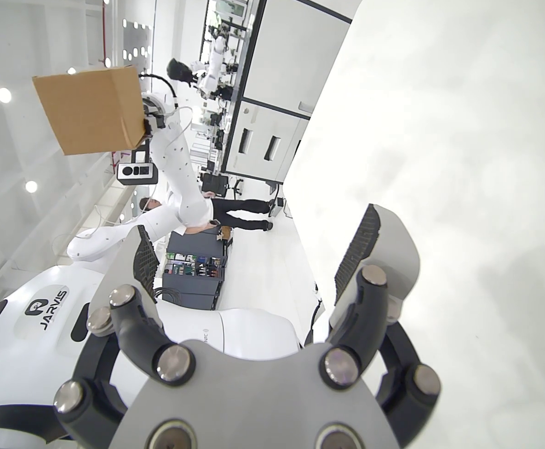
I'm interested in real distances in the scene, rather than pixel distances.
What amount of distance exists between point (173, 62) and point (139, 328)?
2.570m

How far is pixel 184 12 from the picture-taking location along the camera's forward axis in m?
4.843

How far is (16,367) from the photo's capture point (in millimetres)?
279

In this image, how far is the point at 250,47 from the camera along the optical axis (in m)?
0.743

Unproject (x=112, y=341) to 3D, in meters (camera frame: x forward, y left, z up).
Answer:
(0.075, 0.059, -0.043)

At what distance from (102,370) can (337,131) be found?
0.596 metres

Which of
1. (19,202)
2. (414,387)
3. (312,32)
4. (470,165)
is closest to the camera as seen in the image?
(414,387)

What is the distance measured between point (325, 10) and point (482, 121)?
797 millimetres

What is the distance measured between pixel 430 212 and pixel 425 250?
2.06 inches

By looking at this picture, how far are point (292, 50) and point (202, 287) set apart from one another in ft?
19.345

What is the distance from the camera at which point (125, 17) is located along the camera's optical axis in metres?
4.657

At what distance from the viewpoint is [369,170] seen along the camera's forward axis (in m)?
0.429

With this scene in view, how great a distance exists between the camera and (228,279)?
5.319 meters

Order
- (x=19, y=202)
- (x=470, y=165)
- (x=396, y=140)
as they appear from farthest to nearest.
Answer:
(x=19, y=202), (x=396, y=140), (x=470, y=165)

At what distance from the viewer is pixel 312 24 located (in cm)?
74.0

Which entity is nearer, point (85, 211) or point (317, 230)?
point (317, 230)

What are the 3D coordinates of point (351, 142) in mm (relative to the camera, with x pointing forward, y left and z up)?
(491, -171, 182)

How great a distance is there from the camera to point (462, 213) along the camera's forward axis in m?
0.267

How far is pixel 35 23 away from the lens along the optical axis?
289.8 cm

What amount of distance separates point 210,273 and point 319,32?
5.715m

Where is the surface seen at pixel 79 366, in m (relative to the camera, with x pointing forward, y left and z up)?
(0.066, 0.063, -0.047)

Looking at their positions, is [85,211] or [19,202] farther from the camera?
[85,211]

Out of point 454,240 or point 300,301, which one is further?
point 300,301
